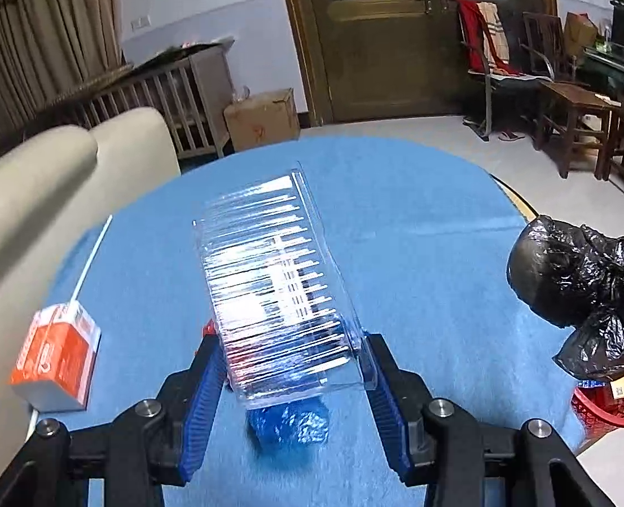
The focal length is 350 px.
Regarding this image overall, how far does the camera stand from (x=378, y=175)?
639 millimetres

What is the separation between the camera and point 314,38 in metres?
2.267

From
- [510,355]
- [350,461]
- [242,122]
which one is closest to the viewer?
[350,461]

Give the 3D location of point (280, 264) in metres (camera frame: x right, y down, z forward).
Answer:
(-0.011, 0.004, 0.127)

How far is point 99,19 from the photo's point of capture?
6.653ft

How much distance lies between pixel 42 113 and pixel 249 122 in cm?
171.9

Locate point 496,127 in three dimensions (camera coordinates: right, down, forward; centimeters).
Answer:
(143.7, -96.0, 226.8)

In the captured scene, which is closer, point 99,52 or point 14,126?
point 99,52

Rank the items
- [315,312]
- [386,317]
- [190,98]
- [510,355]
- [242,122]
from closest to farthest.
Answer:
1. [315,312]
2. [510,355]
3. [386,317]
4. [190,98]
5. [242,122]

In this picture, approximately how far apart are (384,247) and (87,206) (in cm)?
67.5

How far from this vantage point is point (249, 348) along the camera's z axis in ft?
0.385

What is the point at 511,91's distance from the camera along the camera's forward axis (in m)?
1.839

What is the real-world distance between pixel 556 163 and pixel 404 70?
136.3 cm

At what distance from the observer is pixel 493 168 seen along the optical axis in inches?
71.61

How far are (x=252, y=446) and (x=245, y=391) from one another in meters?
0.219

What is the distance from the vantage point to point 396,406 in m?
0.079

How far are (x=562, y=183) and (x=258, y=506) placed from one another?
212.5 cm

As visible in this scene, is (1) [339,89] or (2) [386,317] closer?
(2) [386,317]

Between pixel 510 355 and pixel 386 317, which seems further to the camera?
pixel 386 317

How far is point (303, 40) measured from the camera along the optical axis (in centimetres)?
226.6

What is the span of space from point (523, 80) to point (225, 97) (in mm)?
2097

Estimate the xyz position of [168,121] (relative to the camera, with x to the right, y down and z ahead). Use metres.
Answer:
(-0.947, -0.887, 2.058)

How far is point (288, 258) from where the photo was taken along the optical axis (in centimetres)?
12.8
